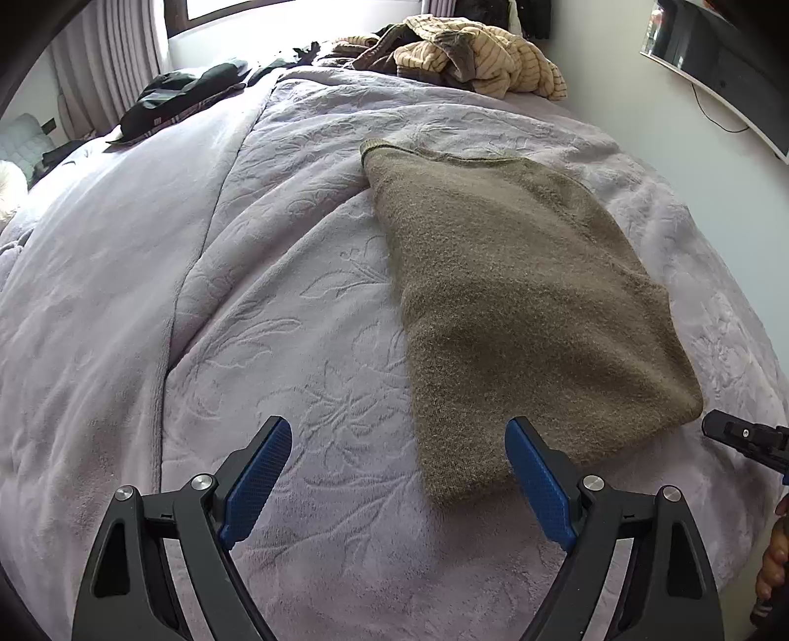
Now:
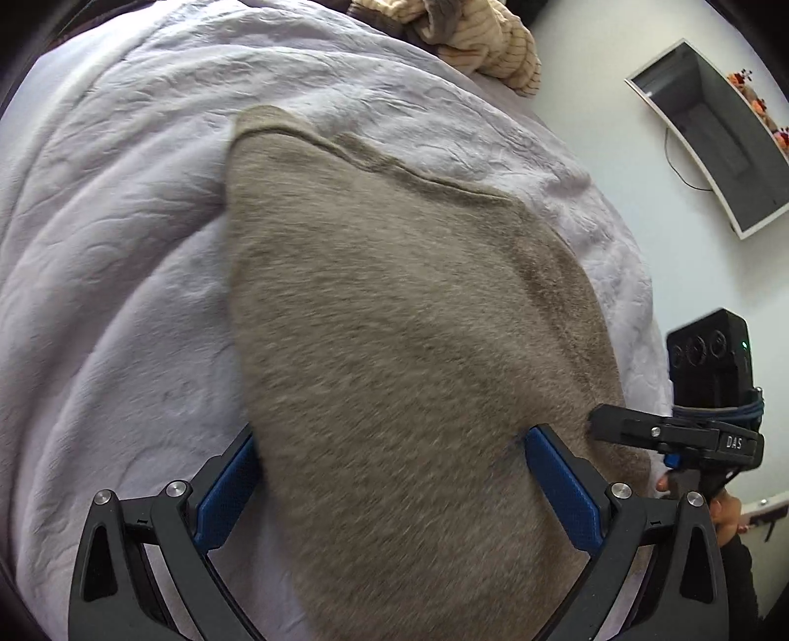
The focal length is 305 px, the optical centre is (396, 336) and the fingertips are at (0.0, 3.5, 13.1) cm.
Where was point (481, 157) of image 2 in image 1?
[509, 147]
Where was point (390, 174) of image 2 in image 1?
[445, 160]
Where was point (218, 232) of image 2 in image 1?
[364, 195]
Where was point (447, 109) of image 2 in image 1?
[479, 124]
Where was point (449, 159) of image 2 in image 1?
[485, 152]
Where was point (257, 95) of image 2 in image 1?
[363, 139]
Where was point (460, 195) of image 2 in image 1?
[486, 163]
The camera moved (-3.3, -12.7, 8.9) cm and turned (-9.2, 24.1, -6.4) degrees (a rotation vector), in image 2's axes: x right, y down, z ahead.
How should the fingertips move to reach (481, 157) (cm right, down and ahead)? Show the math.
In image 1: (509, 147)
Lens distortion: too large to triangulate
Estimated depth ≈ 21.7 cm
Right of the camera ≈ 7.0 cm
Down from the camera ≈ -15.0 cm
Offset = (right, down, depth) - fingertips = (7.0, -15.0, 21.7) - (0.0, 3.5, 13.1) = (7.0, -18.5, 8.6) cm
Is that point where the fingertips would close? no
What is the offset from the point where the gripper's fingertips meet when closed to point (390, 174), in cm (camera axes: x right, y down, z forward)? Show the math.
In image 1: (445, 160)
Lens distortion: too large to triangulate
Estimated depth ≈ 13.6 cm
Right of the camera ≈ -0.3 cm
Down from the camera ≈ -8.0 cm
Offset = (right, down, depth) - fingertips = (-0.3, -8.0, 13.6) - (0.0, 3.5, 13.1) = (-0.3, -11.5, 0.5) cm
Is that point where the fingertips would close? no
